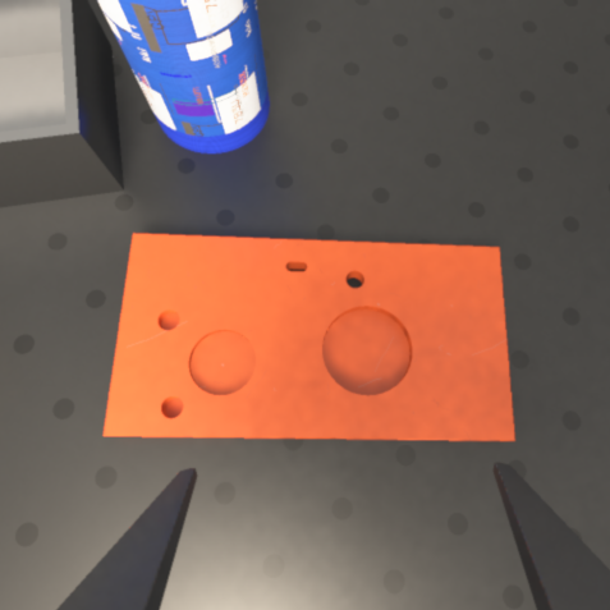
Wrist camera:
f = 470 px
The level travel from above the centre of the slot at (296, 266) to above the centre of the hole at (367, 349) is 5 centimeters.
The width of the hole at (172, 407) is 1 centimeter.
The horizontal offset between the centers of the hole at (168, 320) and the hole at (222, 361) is 3 centimeters.
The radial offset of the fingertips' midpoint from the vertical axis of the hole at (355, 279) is 9 centimeters.
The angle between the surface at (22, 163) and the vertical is 0°.
